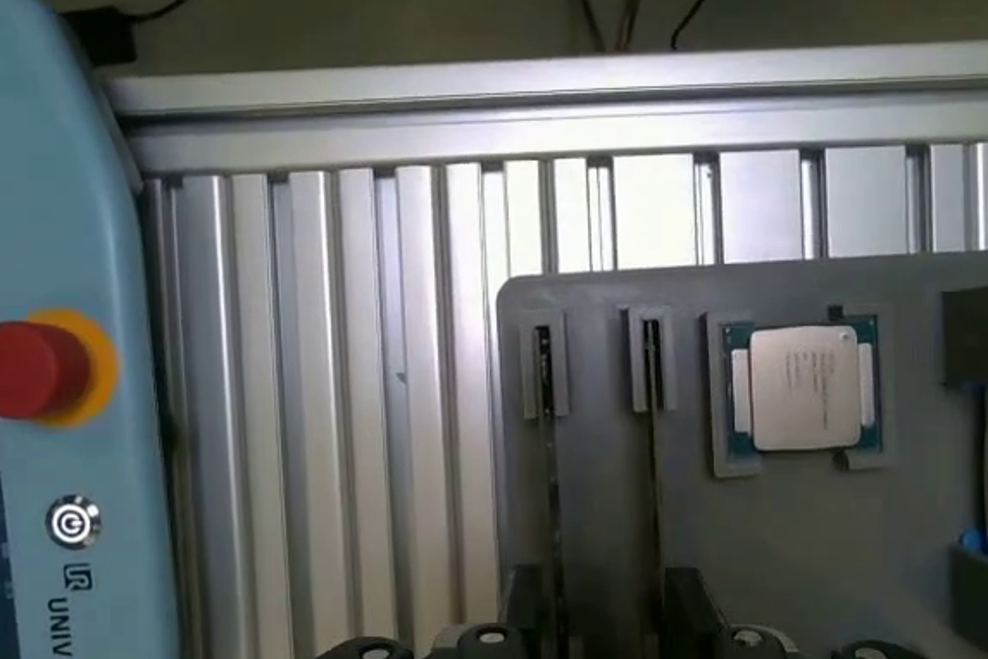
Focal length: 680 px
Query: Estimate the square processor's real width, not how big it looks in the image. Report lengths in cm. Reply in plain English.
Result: Somewhere near 3.8 centimeters.
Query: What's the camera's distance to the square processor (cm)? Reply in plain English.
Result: 23.1 centimeters from the camera.
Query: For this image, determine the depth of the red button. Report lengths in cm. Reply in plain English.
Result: I'd estimate 19.5 centimeters.
